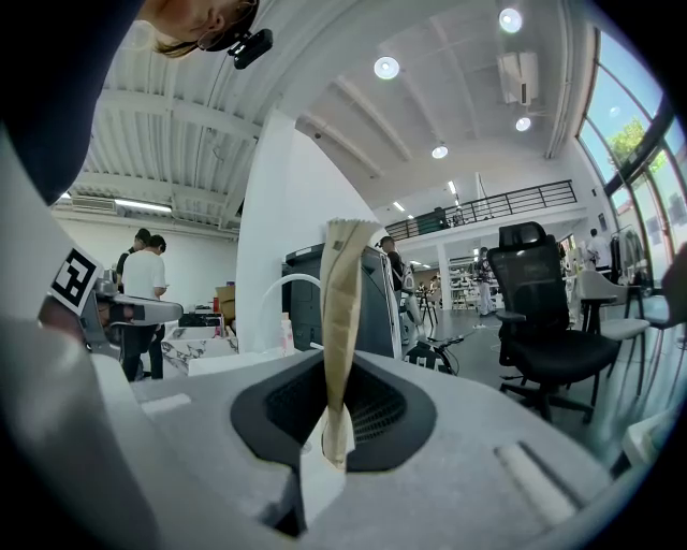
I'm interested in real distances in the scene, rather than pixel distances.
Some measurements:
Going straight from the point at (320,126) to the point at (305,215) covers 3.93 metres.
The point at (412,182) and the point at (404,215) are 1.38 metres apart.
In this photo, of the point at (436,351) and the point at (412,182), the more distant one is the point at (412,182).
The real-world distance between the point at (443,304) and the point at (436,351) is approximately 4.65 metres.
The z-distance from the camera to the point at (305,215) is 2.10 metres.
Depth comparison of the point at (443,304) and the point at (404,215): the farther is the point at (404,215).
